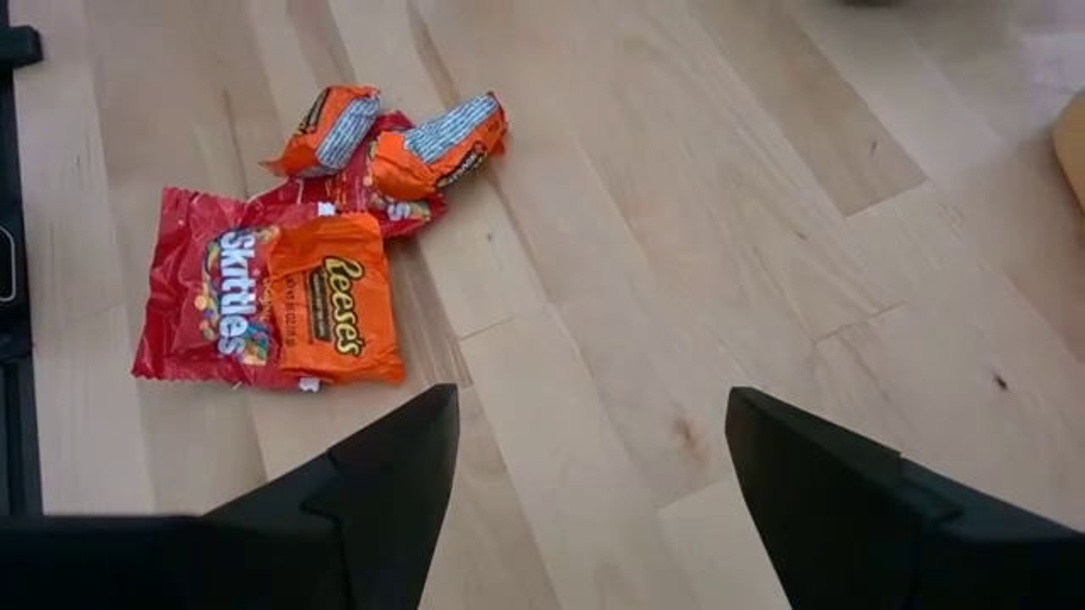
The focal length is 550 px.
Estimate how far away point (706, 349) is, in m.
0.235
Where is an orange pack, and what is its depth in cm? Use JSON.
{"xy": [329, 288], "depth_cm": 22.9}
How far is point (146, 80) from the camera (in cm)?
29.9
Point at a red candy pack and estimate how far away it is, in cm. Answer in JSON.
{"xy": [209, 339], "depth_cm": 22.6}
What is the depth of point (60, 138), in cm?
28.8
